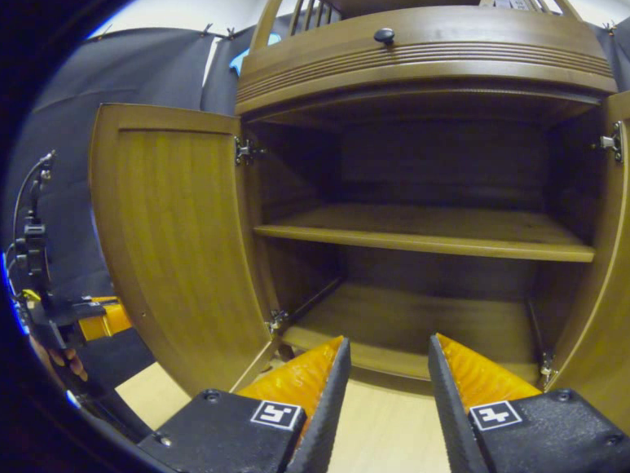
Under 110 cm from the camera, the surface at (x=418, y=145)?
Yes
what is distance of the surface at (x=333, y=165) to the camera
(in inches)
24 in
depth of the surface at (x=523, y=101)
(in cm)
20 cm
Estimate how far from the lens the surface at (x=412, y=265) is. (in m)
0.65 m
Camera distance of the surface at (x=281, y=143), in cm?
46 cm
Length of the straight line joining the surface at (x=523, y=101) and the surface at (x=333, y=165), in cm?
46 cm
